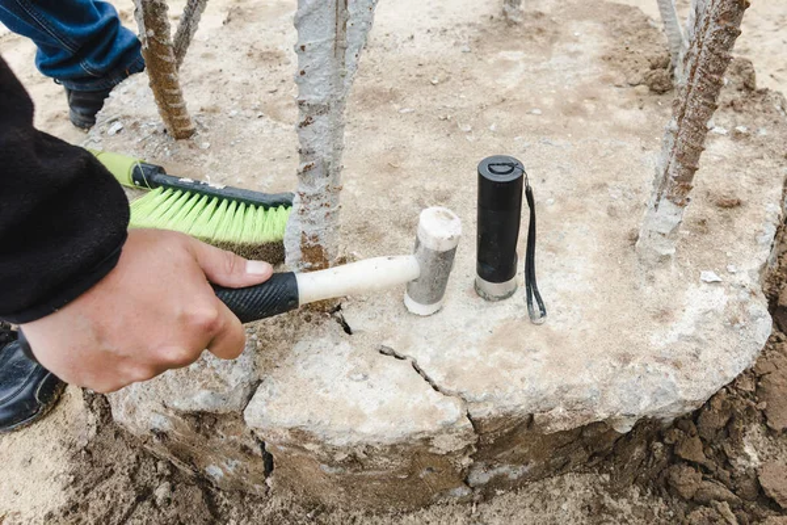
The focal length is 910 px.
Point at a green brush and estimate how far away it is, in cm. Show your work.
Location: (203, 208)
Edges: (91, 150), (282, 236)
Apparent size = √((282 - 91)² + (236 - 150)²) = 209 px
True size ≈ 17.0 cm
Depth = focal length × true size / apparent size = 910 × 17.0 / 209 = 74.0 cm
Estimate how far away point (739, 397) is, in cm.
70.2
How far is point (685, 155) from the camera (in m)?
0.622
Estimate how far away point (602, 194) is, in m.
0.769
